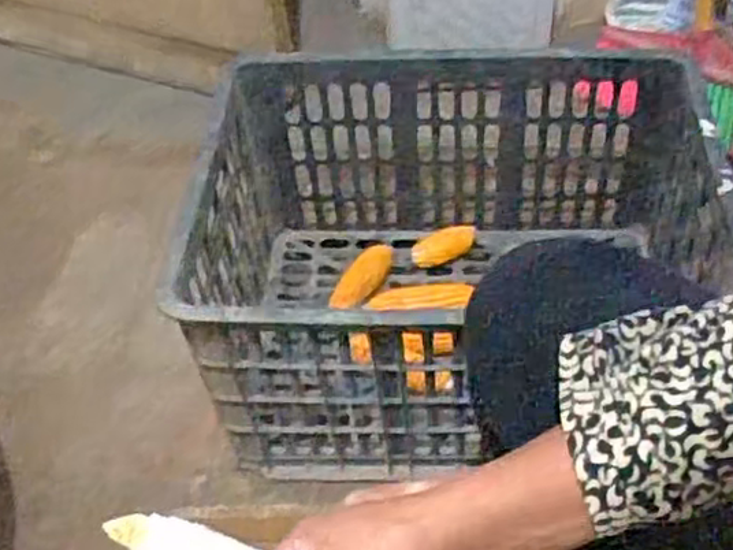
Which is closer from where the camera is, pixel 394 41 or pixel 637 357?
pixel 637 357

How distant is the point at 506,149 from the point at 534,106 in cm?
8.3

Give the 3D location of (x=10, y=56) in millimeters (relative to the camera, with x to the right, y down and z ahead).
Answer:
(-590, -364, 1518)

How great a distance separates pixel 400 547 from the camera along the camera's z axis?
0.408 m

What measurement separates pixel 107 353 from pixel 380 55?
478 mm

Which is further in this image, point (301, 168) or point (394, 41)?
point (394, 41)

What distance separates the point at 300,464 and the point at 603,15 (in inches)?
37.39

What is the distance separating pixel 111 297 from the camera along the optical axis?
1.140 metres

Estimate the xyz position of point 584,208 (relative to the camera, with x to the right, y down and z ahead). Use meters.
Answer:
(0.273, -0.083, 1.089)

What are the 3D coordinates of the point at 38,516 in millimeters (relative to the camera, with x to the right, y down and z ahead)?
(-345, 255, 973)

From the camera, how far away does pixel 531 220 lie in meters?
1.155

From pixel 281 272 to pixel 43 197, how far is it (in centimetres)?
42.6

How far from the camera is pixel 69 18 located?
1.395 metres

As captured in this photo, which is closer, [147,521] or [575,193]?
[147,521]

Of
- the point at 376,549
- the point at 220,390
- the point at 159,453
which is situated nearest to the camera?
the point at 376,549

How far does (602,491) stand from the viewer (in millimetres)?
413

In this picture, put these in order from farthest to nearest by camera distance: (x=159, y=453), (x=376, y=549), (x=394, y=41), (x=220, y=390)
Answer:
(x=394, y=41) > (x=159, y=453) > (x=220, y=390) > (x=376, y=549)

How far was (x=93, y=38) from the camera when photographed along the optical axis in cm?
141.8

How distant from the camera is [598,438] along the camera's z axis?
0.414m

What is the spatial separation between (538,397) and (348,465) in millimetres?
210

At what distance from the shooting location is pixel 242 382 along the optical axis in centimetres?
81.4

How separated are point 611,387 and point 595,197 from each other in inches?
26.82

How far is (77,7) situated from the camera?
1.372m
